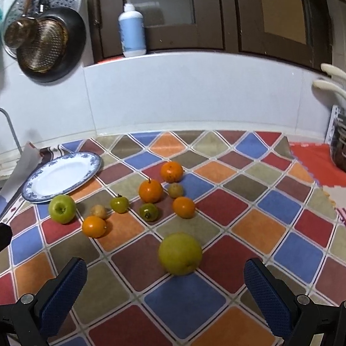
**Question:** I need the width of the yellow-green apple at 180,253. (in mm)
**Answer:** Roughly 50 mm.

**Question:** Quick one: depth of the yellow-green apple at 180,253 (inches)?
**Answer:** I'd estimate 7.8 in.

